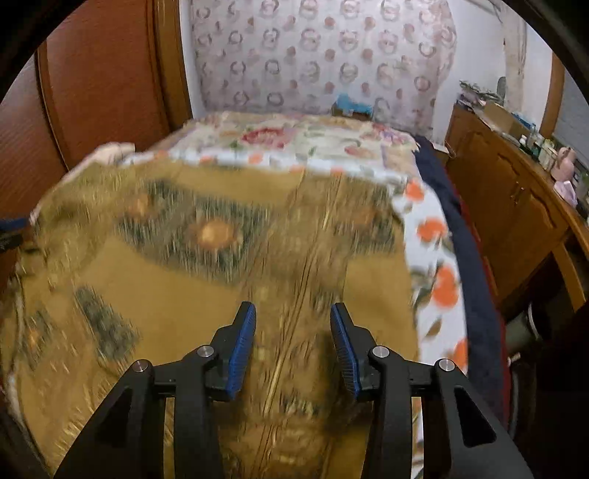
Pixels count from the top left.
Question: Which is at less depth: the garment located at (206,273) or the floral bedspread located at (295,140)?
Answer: garment

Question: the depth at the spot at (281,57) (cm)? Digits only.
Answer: 137.5

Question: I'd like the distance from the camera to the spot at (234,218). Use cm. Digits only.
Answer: 19.9

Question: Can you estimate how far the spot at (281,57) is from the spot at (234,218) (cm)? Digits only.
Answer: 195.2

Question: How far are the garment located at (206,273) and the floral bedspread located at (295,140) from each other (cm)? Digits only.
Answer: 96.9

